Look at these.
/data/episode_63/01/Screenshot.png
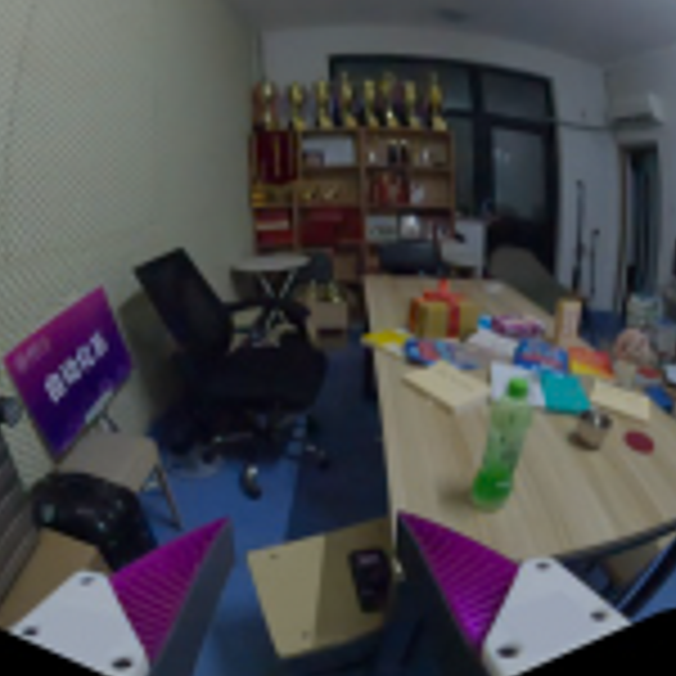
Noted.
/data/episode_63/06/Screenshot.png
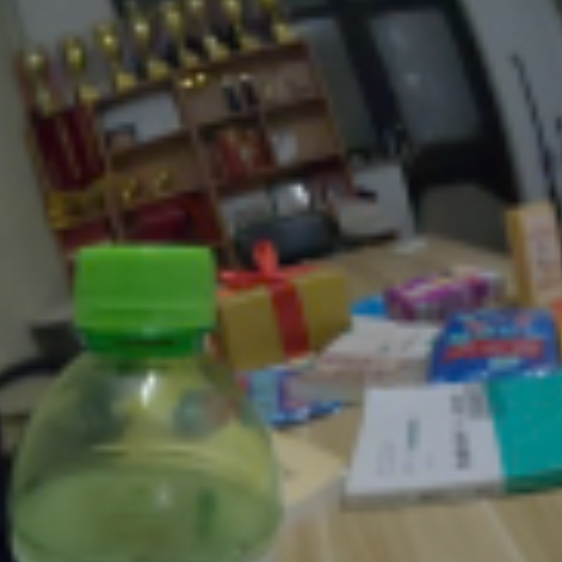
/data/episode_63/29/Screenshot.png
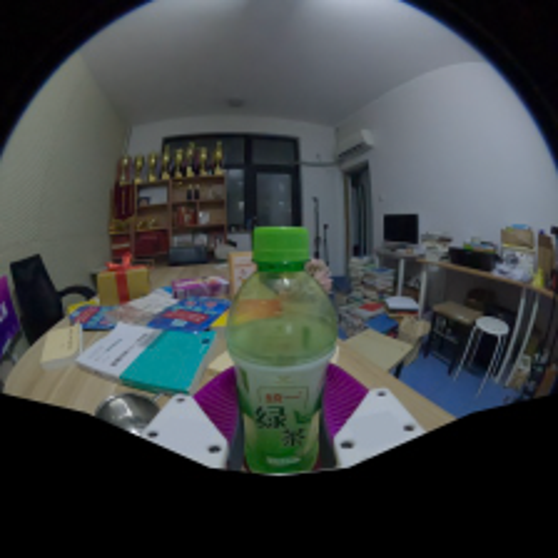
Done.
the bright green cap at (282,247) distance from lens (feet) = 0.3
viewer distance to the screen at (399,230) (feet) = 7.3
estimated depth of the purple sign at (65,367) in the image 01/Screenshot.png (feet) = 3.7
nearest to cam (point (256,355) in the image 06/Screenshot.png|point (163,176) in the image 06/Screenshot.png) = point (256,355) in the image 06/Screenshot.png
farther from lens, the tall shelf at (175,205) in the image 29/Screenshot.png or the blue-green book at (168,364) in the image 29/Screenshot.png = tall shelf
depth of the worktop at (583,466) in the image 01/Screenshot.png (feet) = 2.1
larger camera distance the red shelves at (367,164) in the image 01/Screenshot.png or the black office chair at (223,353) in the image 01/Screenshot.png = red shelves
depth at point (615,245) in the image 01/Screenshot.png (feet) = 11.3
